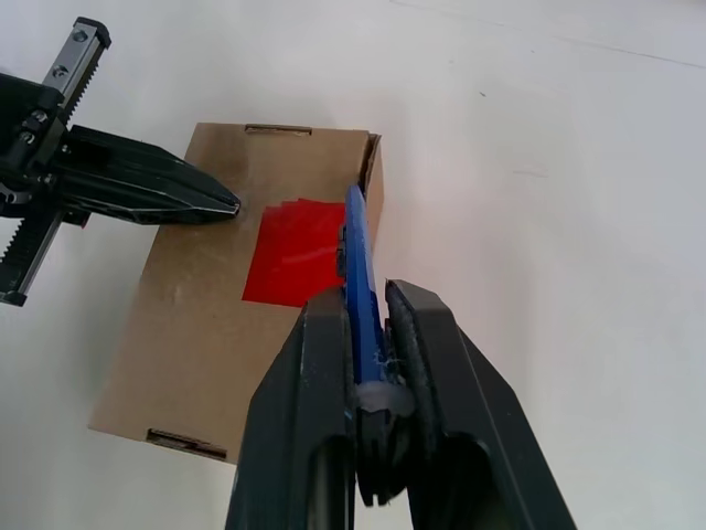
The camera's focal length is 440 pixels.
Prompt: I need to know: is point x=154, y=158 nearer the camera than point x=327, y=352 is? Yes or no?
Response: no

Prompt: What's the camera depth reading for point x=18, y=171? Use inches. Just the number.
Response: 6.4

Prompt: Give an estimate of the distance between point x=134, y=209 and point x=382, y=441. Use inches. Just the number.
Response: 6.3

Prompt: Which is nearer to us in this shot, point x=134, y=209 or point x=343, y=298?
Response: point x=343, y=298

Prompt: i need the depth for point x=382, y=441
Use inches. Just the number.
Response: 2.4

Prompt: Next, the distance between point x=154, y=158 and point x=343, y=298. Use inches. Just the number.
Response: 5.5

